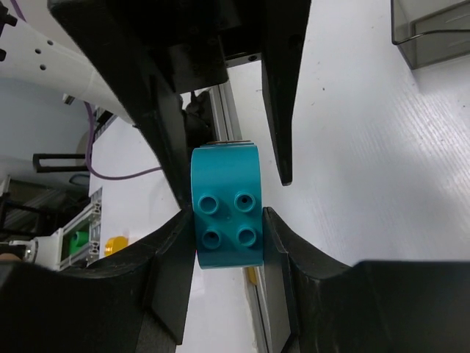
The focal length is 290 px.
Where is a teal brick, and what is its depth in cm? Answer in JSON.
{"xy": [225, 209], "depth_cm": 13.0}
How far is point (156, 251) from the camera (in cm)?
8.6
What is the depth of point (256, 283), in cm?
42.6
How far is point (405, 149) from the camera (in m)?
0.33
